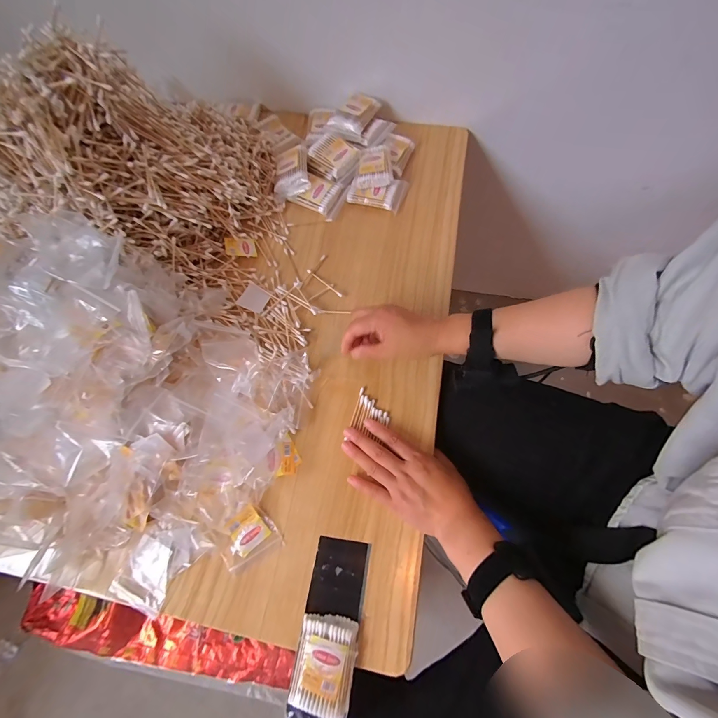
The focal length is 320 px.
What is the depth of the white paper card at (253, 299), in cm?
45.4
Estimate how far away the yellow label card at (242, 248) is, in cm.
48.2
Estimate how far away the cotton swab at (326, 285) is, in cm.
46.7
